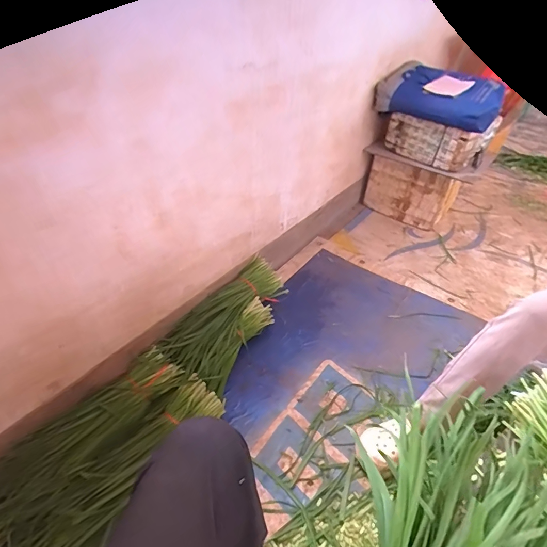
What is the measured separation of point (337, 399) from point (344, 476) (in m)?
0.19

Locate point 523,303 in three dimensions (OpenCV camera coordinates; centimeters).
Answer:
(49.6, 6.0, 75.0)

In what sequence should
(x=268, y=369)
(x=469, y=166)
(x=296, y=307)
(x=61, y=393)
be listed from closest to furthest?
1. (x=61, y=393)
2. (x=268, y=369)
3. (x=296, y=307)
4. (x=469, y=166)

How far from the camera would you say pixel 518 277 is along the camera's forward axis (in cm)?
148.1

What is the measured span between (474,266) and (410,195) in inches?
16.50

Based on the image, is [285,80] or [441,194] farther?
[441,194]

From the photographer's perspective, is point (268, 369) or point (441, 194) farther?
point (441, 194)

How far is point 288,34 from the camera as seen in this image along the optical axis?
3.230 ft

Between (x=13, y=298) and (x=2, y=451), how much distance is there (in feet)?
1.25

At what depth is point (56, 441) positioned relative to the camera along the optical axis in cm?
80.4

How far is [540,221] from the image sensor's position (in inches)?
70.20

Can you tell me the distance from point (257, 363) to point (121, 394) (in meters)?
0.38

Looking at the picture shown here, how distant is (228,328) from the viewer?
3.564 ft

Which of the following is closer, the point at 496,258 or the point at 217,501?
the point at 217,501

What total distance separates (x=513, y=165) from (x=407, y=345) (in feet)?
5.85

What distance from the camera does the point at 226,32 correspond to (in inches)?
30.74

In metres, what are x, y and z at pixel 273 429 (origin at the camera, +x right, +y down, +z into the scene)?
(0.001, 0.398, 0.964)

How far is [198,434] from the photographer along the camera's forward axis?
0.44 meters

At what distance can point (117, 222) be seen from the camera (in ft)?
2.51

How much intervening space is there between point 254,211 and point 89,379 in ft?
2.14

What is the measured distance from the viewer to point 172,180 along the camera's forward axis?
2.703ft

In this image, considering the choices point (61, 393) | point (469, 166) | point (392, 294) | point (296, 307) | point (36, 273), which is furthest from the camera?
point (469, 166)

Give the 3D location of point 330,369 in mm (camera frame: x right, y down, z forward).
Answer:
(167, 282, 1106)
